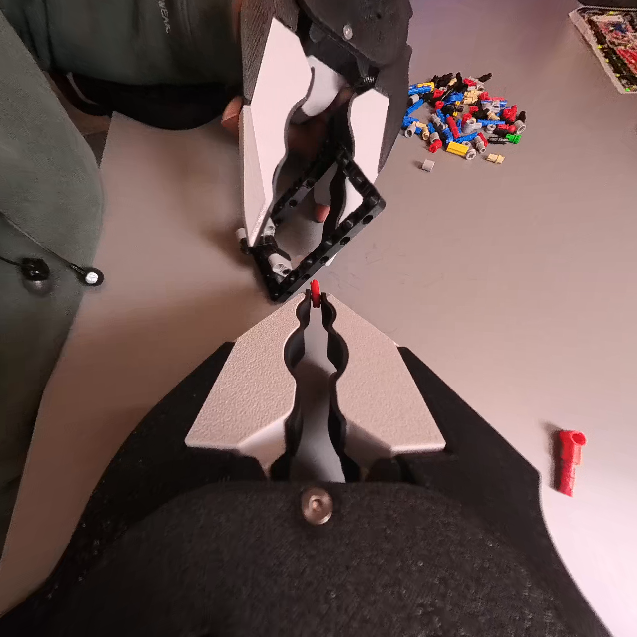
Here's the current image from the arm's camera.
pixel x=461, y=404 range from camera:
74 mm
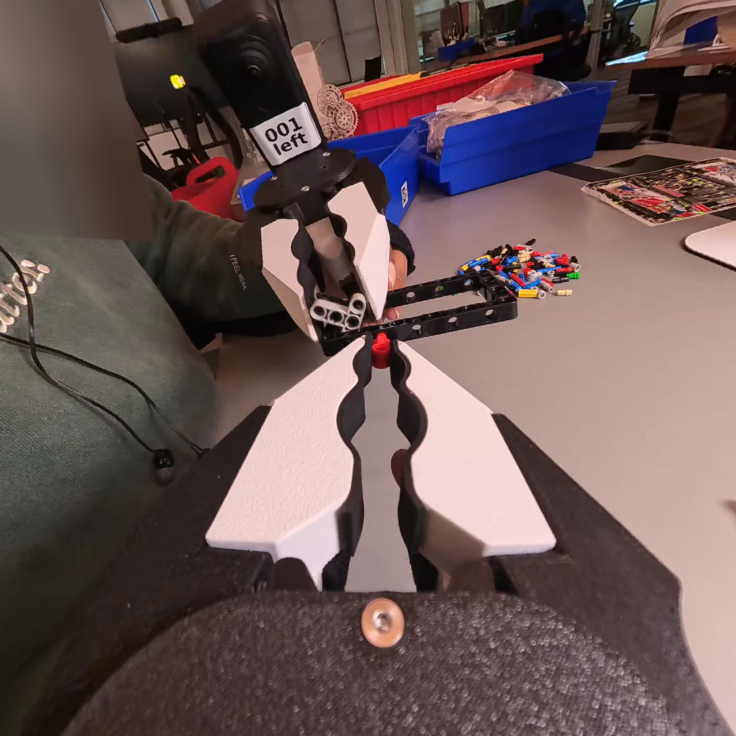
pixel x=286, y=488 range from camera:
74 mm
